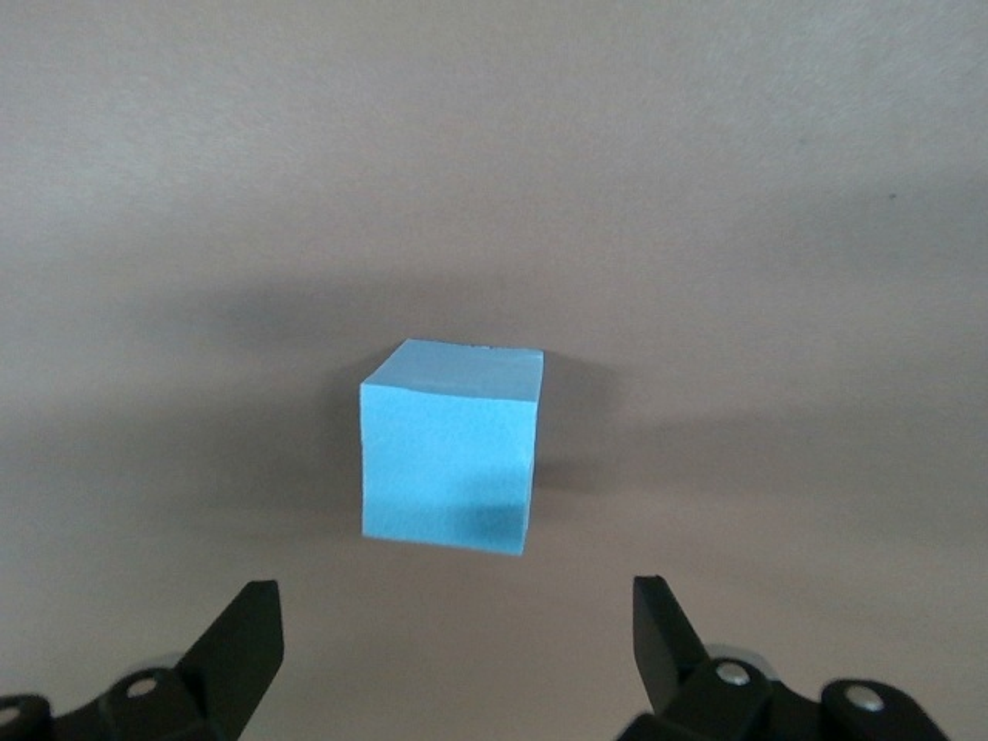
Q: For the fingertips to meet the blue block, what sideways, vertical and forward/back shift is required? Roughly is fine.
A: Reaching the blue block means the fingers travel 0 cm to the left, 3 cm up and 4 cm forward.
